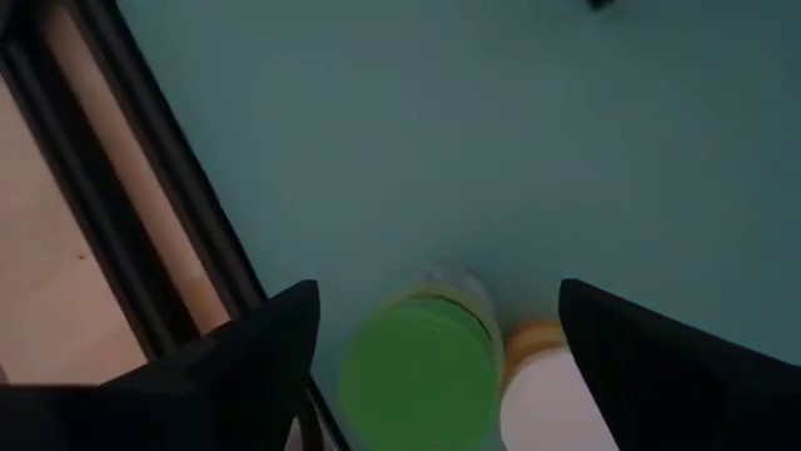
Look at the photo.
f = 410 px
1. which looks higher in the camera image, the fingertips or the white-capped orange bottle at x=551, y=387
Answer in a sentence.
The fingertips are higher in the camera image.
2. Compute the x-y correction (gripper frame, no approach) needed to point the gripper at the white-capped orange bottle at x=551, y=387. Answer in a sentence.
To line the gripper up with the white-capped orange bottle at x=551, y=387 in its own frame, it should move 4.6 cm to the right and 5.3 cm down.
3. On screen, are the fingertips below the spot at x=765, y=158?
Yes.
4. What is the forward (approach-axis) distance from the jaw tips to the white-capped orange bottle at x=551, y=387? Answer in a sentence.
In the pointing direction, the distance still to close between the jaws and the white-capped orange bottle at x=551, y=387 is 2.7 cm.
